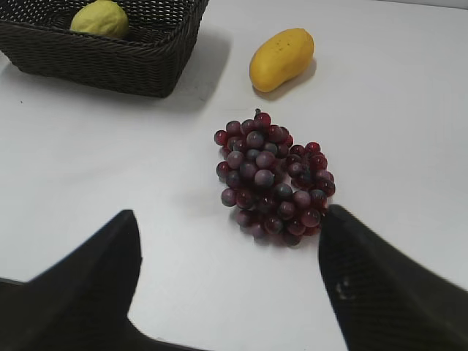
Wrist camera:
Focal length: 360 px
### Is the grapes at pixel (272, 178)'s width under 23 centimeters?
Yes.

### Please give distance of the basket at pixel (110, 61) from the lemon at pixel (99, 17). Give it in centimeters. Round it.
10 centimeters.

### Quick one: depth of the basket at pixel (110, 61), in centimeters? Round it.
44 centimeters.

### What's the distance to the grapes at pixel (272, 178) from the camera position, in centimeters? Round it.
33 centimeters.

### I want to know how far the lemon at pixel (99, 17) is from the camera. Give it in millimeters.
497 millimeters.

